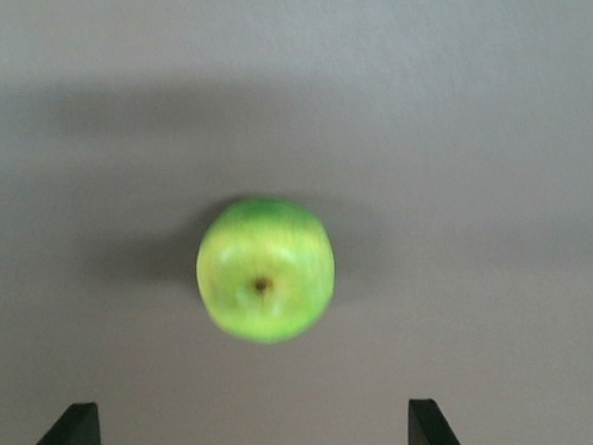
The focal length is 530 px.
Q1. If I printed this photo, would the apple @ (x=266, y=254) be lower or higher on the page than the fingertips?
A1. higher

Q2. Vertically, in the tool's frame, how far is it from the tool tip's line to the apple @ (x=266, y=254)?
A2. up 1.1 inches

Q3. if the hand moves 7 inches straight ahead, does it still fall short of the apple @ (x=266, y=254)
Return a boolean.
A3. false

